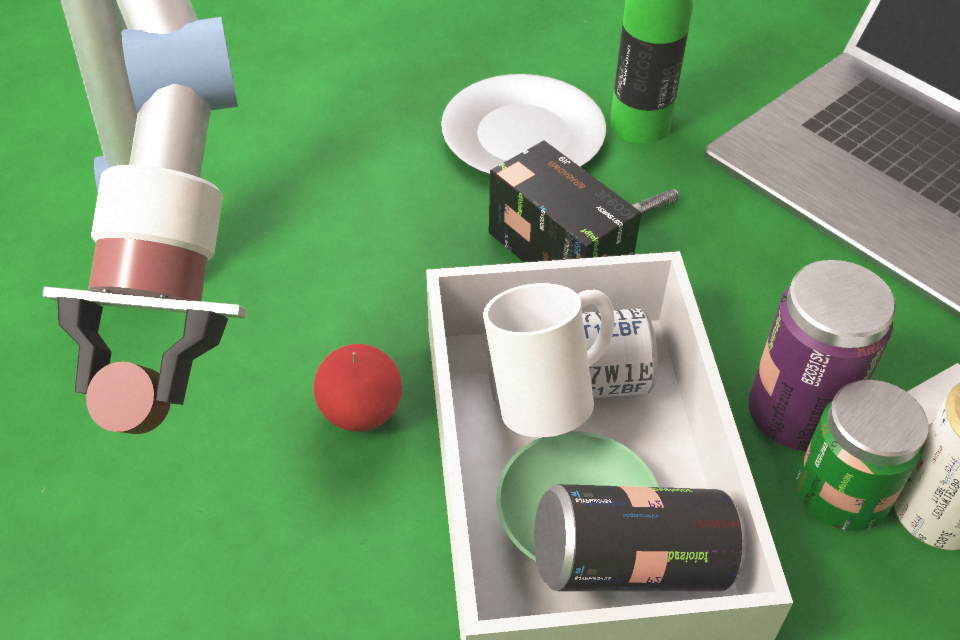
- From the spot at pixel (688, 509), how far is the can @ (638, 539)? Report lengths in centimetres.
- 4.2 cm
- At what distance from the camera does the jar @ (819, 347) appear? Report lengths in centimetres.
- 73.2 cm
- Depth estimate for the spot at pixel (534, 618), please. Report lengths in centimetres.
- 64.9 cm
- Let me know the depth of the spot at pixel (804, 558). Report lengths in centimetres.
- 76.1 cm
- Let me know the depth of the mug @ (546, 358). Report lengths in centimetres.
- 71.1 cm
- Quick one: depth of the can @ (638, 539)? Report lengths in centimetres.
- 66.1 cm
